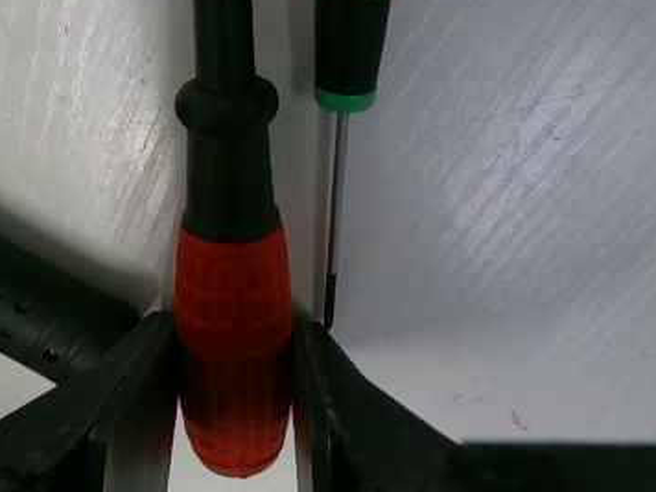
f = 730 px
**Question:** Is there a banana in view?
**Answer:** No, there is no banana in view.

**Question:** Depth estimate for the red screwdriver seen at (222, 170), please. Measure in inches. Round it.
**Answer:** 4 in

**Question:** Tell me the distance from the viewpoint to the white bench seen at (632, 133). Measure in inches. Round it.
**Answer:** 5 in

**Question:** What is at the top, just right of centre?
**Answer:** It is a screwdriver with a black and green handle and a thin metal shaft.

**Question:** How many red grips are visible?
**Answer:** There is one red grip visible.

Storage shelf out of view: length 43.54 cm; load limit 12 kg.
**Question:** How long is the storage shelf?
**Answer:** The storage shelf is 43.54 cm long.

